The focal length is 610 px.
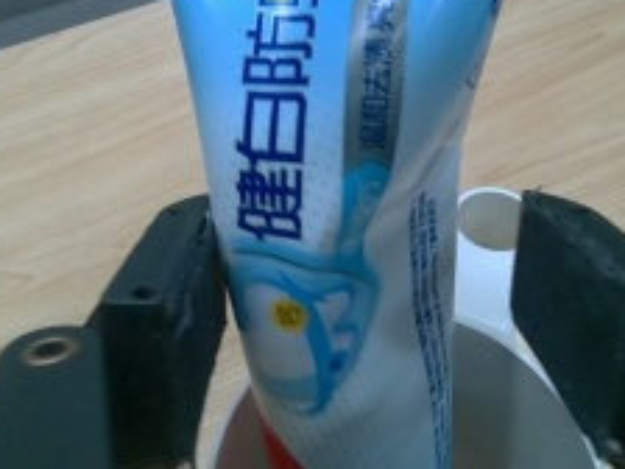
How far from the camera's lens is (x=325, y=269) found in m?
0.08

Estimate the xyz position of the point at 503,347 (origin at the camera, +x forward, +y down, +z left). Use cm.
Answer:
(12.7, 2.3, -4.0)

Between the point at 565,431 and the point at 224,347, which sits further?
the point at 224,347

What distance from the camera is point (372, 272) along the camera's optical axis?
0.257ft

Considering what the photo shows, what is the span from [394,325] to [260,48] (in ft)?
0.13

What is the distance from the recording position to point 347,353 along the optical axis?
3.24 inches

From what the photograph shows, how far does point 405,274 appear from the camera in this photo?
0.08 metres

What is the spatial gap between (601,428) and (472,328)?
2.12 inches

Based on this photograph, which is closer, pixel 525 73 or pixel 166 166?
pixel 166 166

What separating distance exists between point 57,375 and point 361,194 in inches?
1.54

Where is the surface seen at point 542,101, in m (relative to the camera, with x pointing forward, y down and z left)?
(0.322, -0.071, -0.123)

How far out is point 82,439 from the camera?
0.05 meters

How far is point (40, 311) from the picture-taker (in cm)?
25.5

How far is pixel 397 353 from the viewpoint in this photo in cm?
8.5

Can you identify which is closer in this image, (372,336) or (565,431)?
(372,336)

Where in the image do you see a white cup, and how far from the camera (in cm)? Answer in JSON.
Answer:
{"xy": [539, 456], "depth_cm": 13.4}

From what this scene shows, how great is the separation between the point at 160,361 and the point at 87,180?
253mm

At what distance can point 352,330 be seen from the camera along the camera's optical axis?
8.1 centimetres
